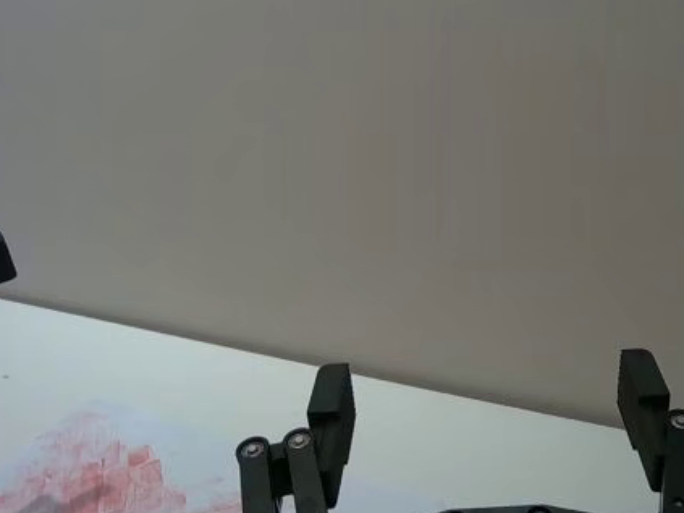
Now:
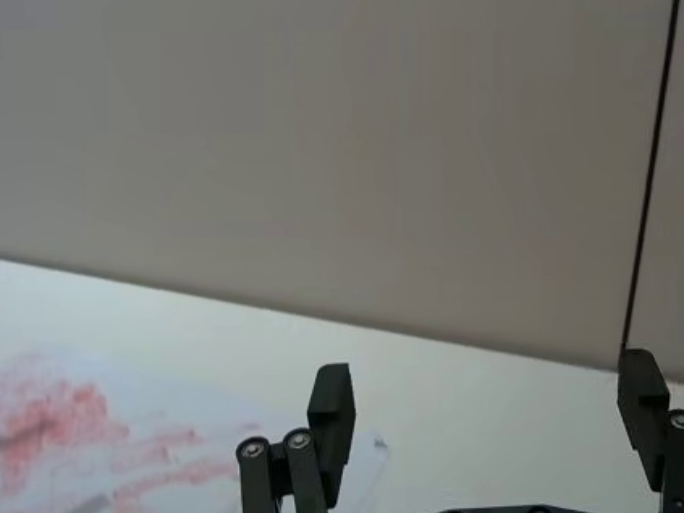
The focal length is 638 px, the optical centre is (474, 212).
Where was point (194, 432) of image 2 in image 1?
hidden
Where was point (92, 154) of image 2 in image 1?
[152, 207]
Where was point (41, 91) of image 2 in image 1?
[104, 144]
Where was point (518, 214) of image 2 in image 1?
[585, 275]
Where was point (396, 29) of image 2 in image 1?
[464, 87]
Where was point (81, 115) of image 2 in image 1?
[142, 168]
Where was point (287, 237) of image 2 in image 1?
[344, 293]
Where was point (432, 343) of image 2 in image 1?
[493, 408]
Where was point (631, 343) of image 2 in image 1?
out of view
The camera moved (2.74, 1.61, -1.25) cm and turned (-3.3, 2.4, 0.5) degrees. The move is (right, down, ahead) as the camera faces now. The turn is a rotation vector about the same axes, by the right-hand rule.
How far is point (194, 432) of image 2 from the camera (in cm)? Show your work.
In image 1: hidden, so can't triangulate
Depth ~ 39.7 cm
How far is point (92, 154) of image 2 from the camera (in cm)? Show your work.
In image 1: (152, 207)
Lens distortion: small
Without the rotation = (152, 207) rotated by (3.3, -2.4, -0.5) degrees = (117, 173)
Shift in x = 117 - 92 = 25 px
Pixels from centre = 117 - 474 = -357 px
Depth = (focal length * move right - pixels from centre * move ahead) / shift = (638 * 2.74 - (-357) * (-1.25)) / 25 = (1748.12 - 446.25) / 25 = 1301.87 / 25 = 52.1 cm
